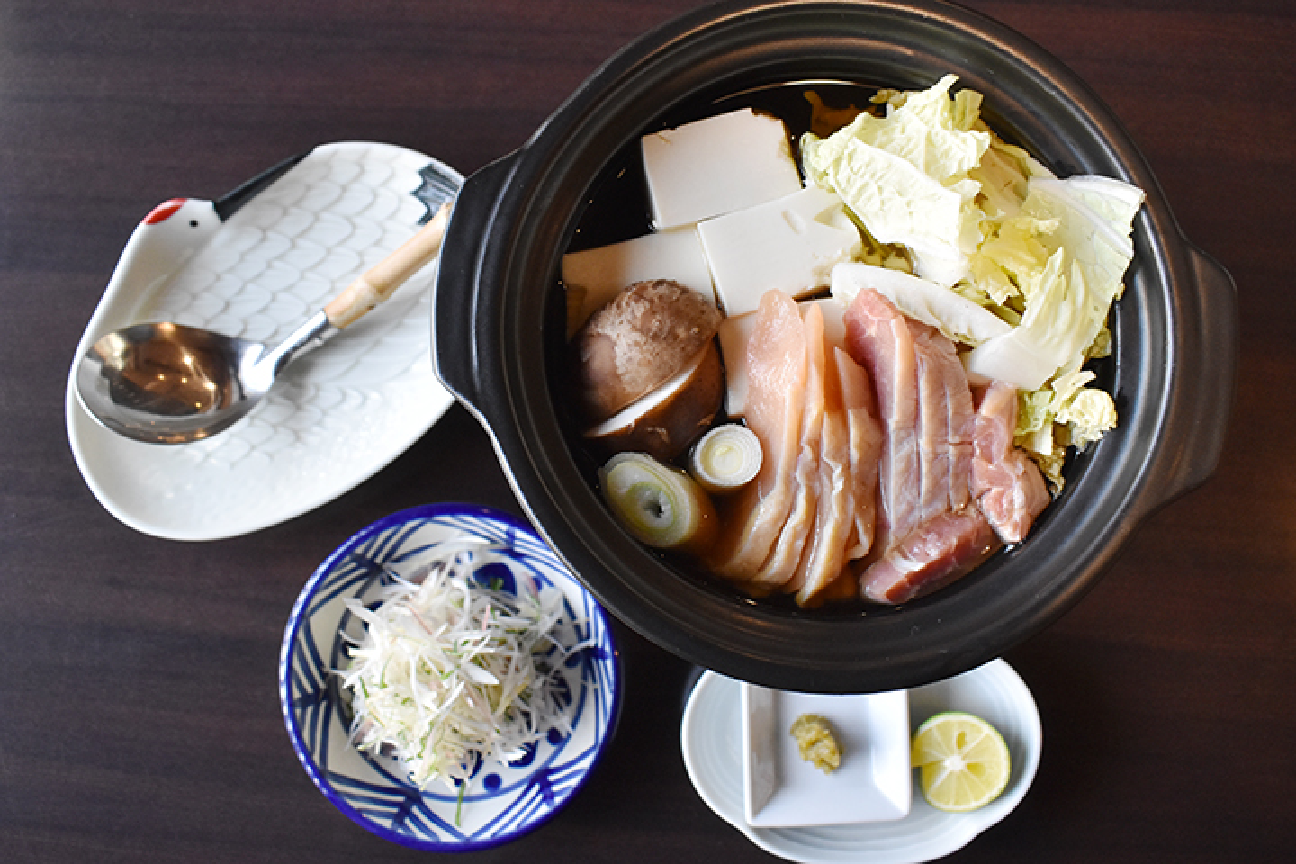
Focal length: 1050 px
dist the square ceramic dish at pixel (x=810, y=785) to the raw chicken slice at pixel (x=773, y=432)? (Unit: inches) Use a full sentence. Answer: Going straight from the square ceramic dish at pixel (x=810, y=785) to the raw chicken slice at pixel (x=773, y=432) covers 6.0 inches.
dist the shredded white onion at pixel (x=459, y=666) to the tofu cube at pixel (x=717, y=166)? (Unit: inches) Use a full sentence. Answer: Going straight from the shredded white onion at pixel (x=459, y=666) to the tofu cube at pixel (x=717, y=166) covers 7.9 inches.
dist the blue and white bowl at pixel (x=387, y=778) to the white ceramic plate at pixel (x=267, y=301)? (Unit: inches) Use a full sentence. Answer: Going straight from the blue and white bowl at pixel (x=387, y=778) to the white ceramic plate at pixel (x=267, y=301) covers 7.6 inches.
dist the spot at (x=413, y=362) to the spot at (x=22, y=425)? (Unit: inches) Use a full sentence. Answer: Going straight from the spot at (x=413, y=362) to the spot at (x=22, y=425) covers 6.4 inches.
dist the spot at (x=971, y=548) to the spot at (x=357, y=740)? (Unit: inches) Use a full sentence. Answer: Going straight from the spot at (x=971, y=548) to the spot at (x=357, y=740) covers 9.4 inches.
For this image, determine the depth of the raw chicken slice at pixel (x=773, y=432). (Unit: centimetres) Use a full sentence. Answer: In this image, the depth of the raw chicken slice at pixel (x=773, y=432) is roughly 34.4 centimetres.
